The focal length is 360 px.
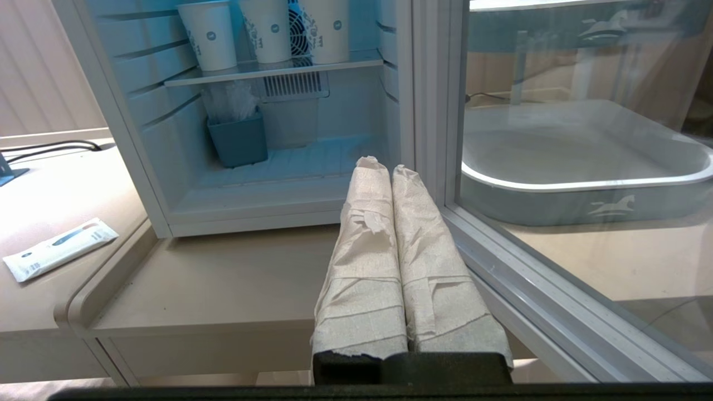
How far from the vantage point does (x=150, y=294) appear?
42.5cm

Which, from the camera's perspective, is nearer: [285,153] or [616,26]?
[616,26]

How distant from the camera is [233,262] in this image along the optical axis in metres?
0.456

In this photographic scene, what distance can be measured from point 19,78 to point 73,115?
0.132 meters

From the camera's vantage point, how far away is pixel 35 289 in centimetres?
44.2

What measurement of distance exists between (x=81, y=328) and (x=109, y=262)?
8.4cm

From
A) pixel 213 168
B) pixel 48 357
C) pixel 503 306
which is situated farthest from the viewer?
pixel 213 168

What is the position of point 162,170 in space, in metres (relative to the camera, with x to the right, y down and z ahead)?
(-0.253, -0.042, 0.470)

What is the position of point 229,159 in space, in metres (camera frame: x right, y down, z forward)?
(-0.203, -0.068, 0.576)

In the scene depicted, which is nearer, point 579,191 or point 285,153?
point 579,191

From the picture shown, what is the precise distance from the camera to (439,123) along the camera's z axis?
354mm

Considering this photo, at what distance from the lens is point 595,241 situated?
17.39 inches

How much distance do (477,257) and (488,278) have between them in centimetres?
2.5

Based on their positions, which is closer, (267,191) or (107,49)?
(107,49)

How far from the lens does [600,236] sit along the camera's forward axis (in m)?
0.449

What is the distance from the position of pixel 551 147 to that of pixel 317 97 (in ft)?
1.445

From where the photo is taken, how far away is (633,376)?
0.766ft

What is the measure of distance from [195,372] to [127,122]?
31.2 cm

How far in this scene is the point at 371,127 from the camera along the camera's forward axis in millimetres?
647

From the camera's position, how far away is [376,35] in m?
0.518

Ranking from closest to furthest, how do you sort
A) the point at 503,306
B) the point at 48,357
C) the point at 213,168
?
the point at 503,306 < the point at 48,357 < the point at 213,168

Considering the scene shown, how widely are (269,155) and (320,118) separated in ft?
0.368

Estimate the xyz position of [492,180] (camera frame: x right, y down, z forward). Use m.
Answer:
(0.180, -0.030, 0.481)
